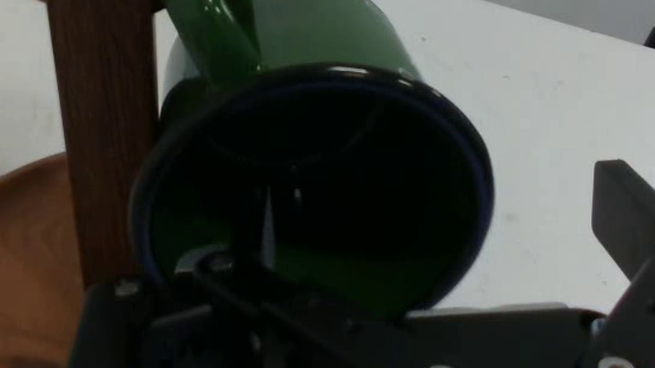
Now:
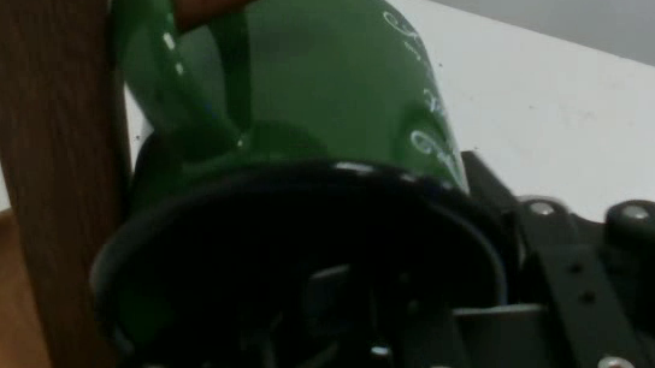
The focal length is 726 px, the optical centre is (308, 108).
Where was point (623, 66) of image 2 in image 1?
[590, 39]
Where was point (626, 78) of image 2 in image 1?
[593, 50]
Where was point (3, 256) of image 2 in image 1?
[30, 201]
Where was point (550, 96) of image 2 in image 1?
[522, 66]
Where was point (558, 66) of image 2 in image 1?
[530, 39]
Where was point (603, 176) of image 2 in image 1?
[568, 135]
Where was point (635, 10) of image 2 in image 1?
out of view
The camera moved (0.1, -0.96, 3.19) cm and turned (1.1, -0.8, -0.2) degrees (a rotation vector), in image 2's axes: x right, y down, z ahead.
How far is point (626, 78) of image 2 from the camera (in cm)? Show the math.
In image 1: (593, 50)
Lens distortion: small
Without the rotation = (593, 50) rotated by (-1.1, 0.8, 0.2) degrees = (605, 65)
Parallax in x = 605 - 626 = -21 px
Pixels from centre = 605 - 308 = 297 px
Depth = (focal length * move right - pixels from centre * move ahead) / parallax = (726 * 0.1 - 297 * 3.19) / (-21) = (72.6 - 947.43) / (-21) = -874.83 / (-21) = 41.7 cm
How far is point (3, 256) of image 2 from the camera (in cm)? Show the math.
In image 1: (30, 201)
Lens distortion: small
Without the rotation = (30, 201) rotated by (-1.1, 0.8, 0.2) degrees = (41, 214)
Parallax in y = 214 - 256 = -42 px
Pixels from centre = 214 - 108 = 106 px
Depth = (focal length * move down - pixels from centre * move ahead) / parallax = (726 * (-0.96) - 106 * 3.19) / (-42) = (-696.96 - 338.14) / (-42) = -1035.1 / (-42) = 24.6 cm
